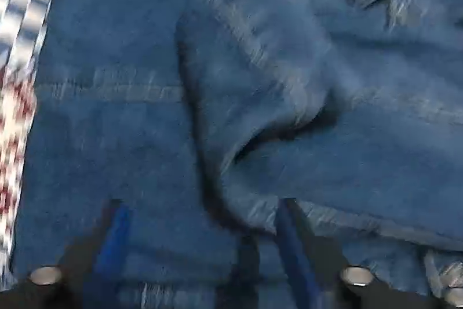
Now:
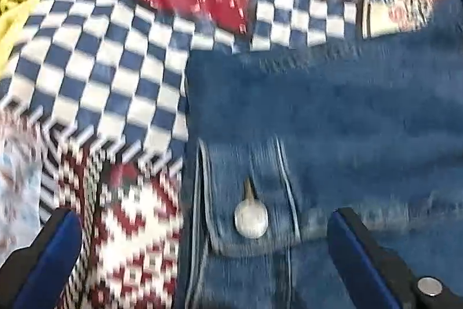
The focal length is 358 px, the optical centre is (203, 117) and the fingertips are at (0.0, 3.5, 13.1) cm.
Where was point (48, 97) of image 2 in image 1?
out of view
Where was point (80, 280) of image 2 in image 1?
out of view
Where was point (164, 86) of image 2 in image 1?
[31, 8]
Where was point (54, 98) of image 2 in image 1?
out of view
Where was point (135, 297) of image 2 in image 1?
out of view
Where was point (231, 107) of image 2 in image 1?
[85, 14]
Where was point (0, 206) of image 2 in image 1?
out of view
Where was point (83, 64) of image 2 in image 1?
out of view
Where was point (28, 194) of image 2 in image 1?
out of view
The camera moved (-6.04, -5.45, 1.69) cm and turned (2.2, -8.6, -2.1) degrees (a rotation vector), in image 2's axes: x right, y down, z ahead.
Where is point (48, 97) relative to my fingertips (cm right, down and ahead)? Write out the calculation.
In image 1: out of view, so can't triangulate
Estimated depth ≈ 19.4 cm
Right of the camera ≈ -9.0 cm
Down from the camera ≈ -1.2 cm
From the fingertips = (right, down, depth) − fingertips = (-9.0, -1.2, 19.4) − (0.0, 3.5, 13.1) = (-9.0, -4.7, 6.3) cm
Between the fingers? no
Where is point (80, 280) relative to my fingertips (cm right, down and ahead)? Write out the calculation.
In image 1: out of view, so can't triangulate
Estimated depth ≈ 17.2 cm
Right of the camera ≈ -6.7 cm
Down from the camera ≈ 8.9 cm
From the fingertips = (right, down, depth) − fingertips = (-6.7, 8.9, 17.2) − (0.0, 3.5, 13.1) = (-6.7, 5.4, 4.1) cm
Between the fingers? no
